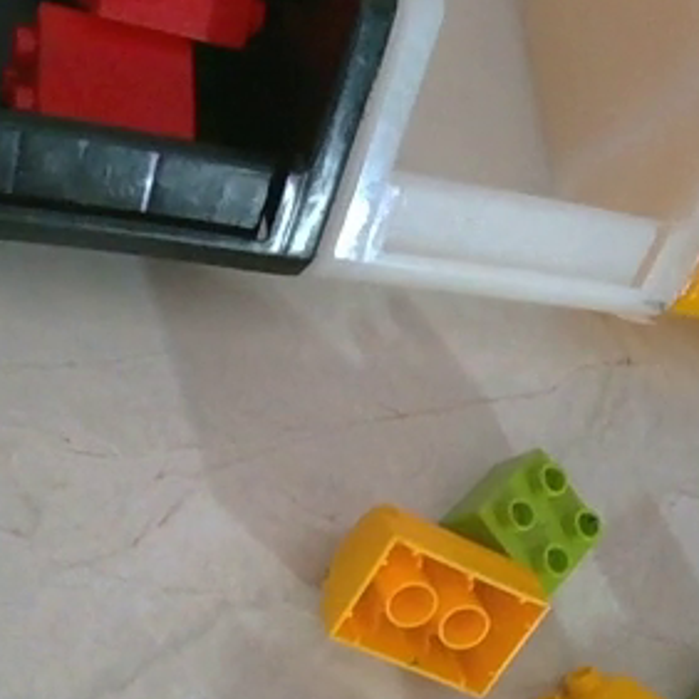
**Question:** Who's closer to the camera, the lime green lego seen at <521, 511> or the red lego seen at <80, 65>?
**Answer:** red lego

**Question:** Give an estimate of the overall length of the yellow lego seen at <417, 596>. I need it in centimeters.
**Answer:** 5.2

**Question:** Determine whether the yellow lego seen at <417, 596> is narrower than 8.5 centimeters. Answer yes or no.
**Answer:** yes

**Question:** Could you estimate how far the yellow lego seen at <417, 596> is from the camera in centimeters?
**Answer:** 24.3

